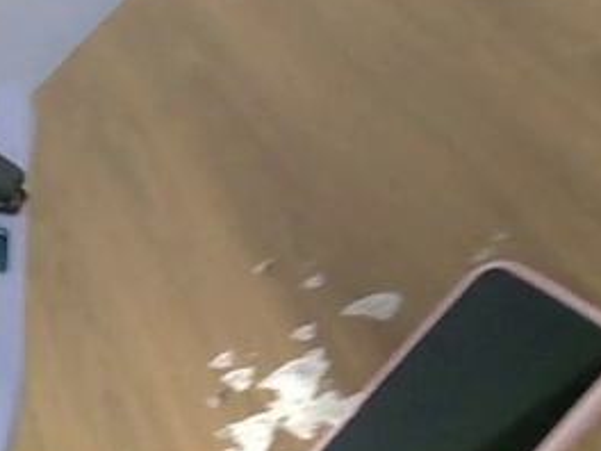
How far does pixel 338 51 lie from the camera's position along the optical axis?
20.12 inches

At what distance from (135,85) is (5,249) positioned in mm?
439

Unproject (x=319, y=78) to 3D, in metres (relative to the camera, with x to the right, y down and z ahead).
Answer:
(0.010, -0.080, 0.507)

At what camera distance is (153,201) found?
53.3 cm

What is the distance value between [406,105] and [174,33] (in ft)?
0.777

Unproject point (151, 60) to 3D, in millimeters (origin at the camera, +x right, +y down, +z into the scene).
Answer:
(-104, -113, 630)

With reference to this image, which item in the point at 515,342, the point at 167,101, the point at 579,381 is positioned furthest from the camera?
the point at 167,101

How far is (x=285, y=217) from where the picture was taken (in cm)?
45.7

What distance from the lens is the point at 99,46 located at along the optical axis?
0.689 metres

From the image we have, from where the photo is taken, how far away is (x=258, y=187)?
48.3 cm

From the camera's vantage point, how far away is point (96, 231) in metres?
0.549

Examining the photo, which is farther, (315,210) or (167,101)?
(167,101)

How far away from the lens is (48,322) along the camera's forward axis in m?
0.525

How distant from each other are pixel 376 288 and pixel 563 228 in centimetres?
8.3

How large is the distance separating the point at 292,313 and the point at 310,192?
0.232ft

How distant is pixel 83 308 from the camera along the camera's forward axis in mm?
513

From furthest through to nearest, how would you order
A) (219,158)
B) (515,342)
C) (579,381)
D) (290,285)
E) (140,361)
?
(219,158) > (140,361) > (290,285) > (515,342) > (579,381)

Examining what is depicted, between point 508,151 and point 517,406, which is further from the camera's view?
point 508,151

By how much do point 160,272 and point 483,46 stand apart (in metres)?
0.203

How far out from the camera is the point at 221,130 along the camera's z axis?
20.97 inches

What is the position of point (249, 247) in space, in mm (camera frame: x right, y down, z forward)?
(-27, 12, 461)

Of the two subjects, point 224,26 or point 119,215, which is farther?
point 224,26

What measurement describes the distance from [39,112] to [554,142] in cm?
43.0
